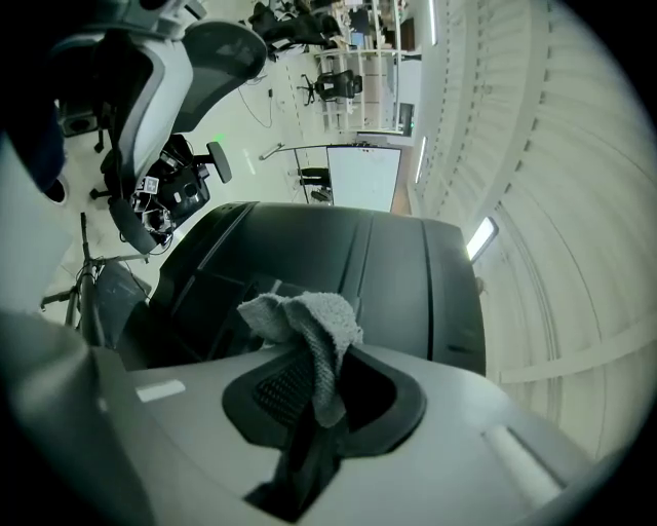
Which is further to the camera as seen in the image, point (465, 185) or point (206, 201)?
point (465, 185)

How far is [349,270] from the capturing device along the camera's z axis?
0.798 feet

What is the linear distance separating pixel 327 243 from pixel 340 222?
66 millimetres

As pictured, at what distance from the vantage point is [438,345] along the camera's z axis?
16.8 cm

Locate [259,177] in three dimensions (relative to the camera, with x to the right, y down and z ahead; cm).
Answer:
(-84.9, -102.1, 164.1)

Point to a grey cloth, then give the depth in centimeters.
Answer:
[307,321], 9.1 centimeters

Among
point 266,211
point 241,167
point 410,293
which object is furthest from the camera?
point 241,167

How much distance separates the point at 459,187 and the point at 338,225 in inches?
114.83

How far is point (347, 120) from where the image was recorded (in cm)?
298.9

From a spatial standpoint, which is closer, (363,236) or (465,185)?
(363,236)

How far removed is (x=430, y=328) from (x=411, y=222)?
223mm

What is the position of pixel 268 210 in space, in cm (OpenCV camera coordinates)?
(-15.6, -13.2, 36.9)

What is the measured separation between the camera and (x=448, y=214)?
2313 mm

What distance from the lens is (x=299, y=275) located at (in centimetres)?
24.5

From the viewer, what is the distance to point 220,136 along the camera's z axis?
40.74 inches

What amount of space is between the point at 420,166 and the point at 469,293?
4.090 meters

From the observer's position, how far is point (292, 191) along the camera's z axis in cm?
231.8

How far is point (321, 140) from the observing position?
3.031 meters
